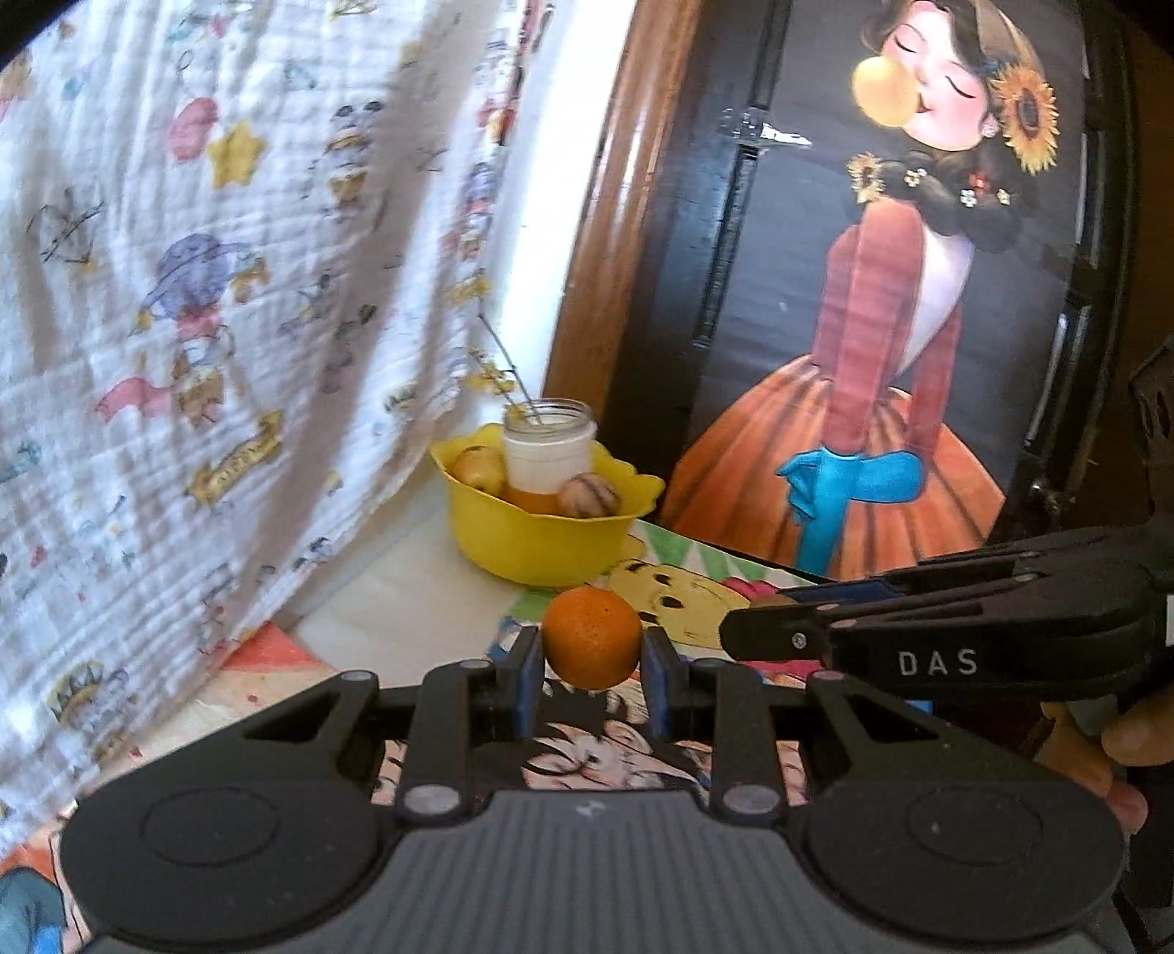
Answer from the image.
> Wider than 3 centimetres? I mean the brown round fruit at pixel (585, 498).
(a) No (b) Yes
b
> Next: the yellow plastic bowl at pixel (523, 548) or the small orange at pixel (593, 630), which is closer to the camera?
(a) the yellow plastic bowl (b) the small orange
b
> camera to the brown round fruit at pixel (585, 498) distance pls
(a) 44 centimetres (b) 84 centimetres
a
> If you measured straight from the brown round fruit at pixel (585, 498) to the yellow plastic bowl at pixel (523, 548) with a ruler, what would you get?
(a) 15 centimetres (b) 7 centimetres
b
